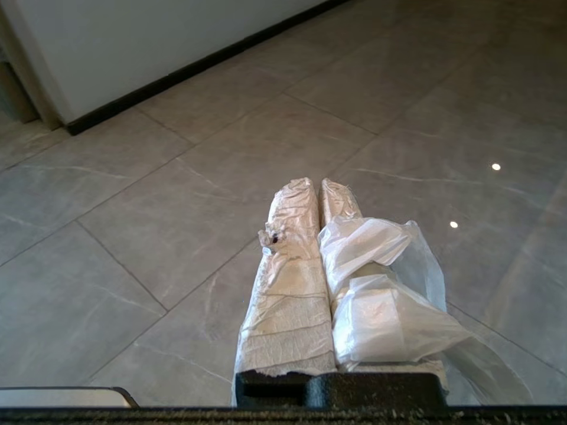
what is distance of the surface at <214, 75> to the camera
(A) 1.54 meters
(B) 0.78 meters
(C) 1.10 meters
A
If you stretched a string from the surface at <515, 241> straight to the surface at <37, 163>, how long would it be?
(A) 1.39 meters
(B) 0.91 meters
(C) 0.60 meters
A
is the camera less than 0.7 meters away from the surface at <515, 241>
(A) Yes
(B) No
B
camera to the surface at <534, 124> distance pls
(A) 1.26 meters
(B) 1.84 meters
A
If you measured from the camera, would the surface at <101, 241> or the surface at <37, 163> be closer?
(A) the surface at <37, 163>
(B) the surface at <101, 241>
B
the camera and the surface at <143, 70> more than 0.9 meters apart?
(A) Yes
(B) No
A
